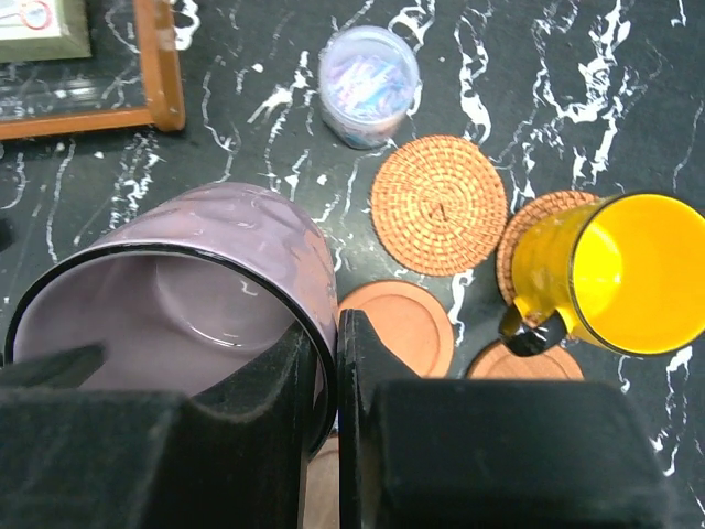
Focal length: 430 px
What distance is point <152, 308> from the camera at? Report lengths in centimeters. 16.3 cm
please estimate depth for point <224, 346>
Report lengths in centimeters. 18.2 cm
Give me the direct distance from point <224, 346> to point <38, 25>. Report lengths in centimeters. 23.0 cm
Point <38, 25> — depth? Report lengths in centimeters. 25.3 cm
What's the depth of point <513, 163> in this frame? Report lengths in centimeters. 31.4 cm
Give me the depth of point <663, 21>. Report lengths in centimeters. 31.8 cm
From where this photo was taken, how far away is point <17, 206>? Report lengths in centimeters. 29.6 cm
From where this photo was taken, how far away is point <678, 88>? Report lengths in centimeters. 32.0 cm
